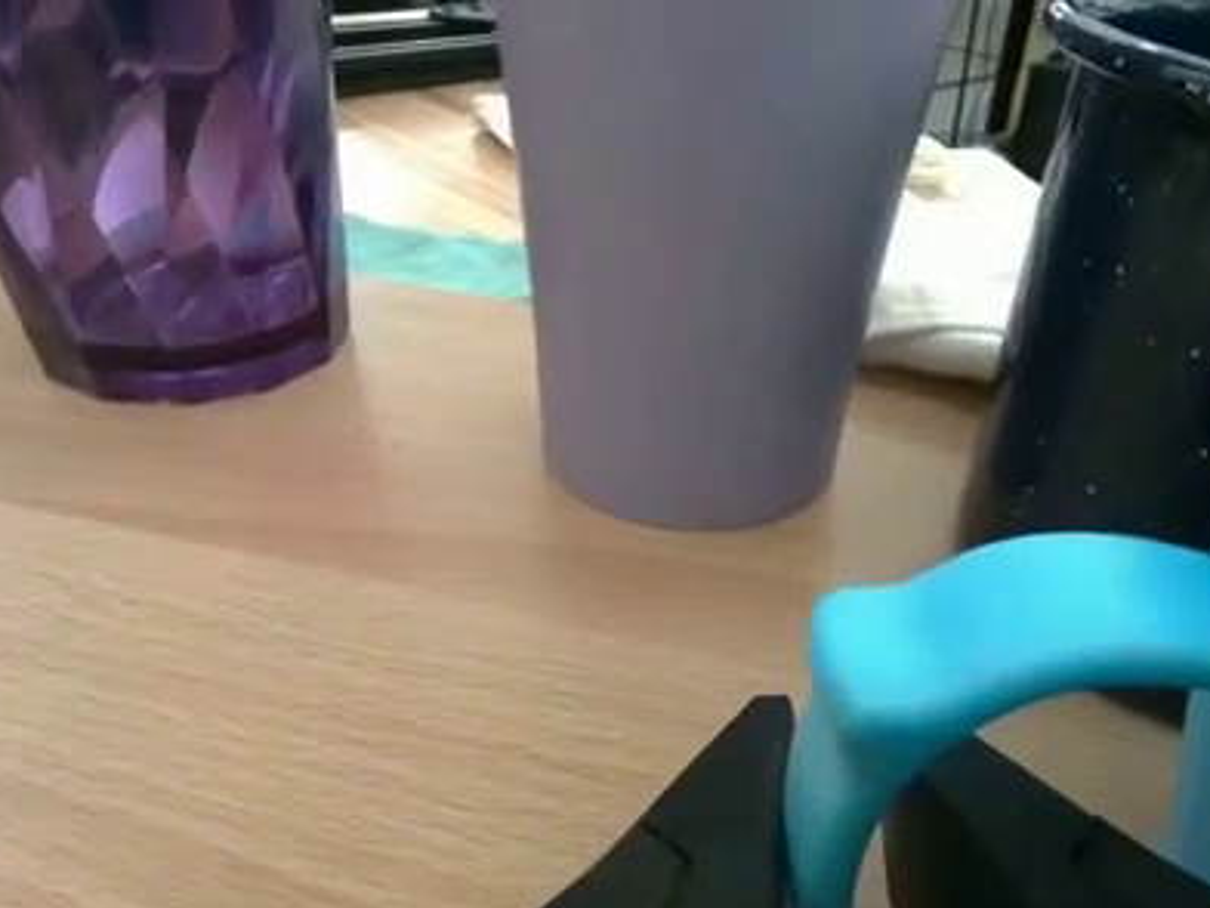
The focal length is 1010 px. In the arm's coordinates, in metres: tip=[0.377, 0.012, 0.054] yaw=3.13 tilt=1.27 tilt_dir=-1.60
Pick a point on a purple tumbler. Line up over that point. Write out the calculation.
Purple tumbler: pixel (128, 112)
Where the gripper would land: (821, 892)
Error right in the image ~ -0.120 m
Error up in the image ~ 0.103 m
Image right, in the arm's axes = (cos(yaw), sin(yaw)) = (cos(3.13), sin(3.13)) = (-1.000, 0.012)
Image up, in the arm's axes = (-sin(yaw), cos(yaw)) = (-0.012, -1.000)
Move = error right * image right + error up * image up = -0.120 * (-1.000, 0.012) + 0.103 * (-0.012, -1.000) = (0.119, -0.104) m
Target = tip + move = (0.377, 0.012) + (0.119, -0.104) = (0.496, -0.092) m
Distance to move = sqrt(0.119**2 + (-0.104)**2) = 0.158 m
Lined up already (within 0.02 m)? 0.158 >= 0.02, so no
